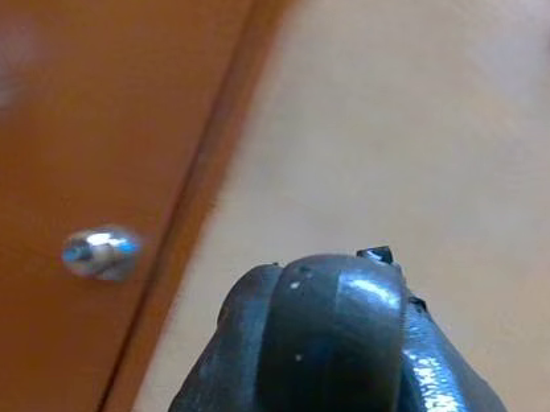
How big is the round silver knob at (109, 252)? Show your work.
Real span ~ 7.8 cm
Opposite edges: (64, 245), (137, 257)
Apparent span = sqrt((137 - 64)**2 + (257 - 245)**2) = 74 px
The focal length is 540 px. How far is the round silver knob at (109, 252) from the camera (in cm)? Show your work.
Depth = focal length * real span / apparent span = 540 * 7.8 / 74 = 56.9 cm
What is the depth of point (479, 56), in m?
0.479
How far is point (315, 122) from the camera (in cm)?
51.2
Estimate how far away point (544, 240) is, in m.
0.474
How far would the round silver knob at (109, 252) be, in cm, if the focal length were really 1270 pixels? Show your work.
Depth = focal length * real span / apparent span = 1270 * 7.8 / 74 = 133.9 cm
